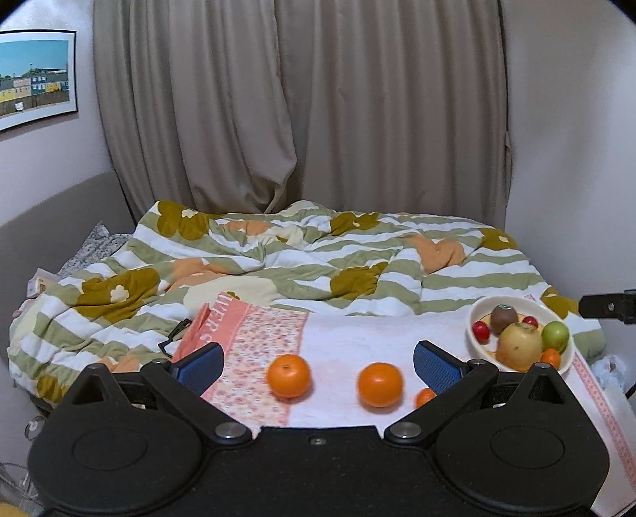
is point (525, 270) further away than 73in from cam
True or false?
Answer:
false
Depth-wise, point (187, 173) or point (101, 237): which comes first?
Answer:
point (101, 237)
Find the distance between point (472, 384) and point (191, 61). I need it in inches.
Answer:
62.5in
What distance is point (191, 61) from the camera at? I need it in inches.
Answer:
41.2in
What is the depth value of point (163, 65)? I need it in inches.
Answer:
42.0in
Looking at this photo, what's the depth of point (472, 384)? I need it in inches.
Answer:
3.2in
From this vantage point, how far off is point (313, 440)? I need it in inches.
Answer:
2.4in
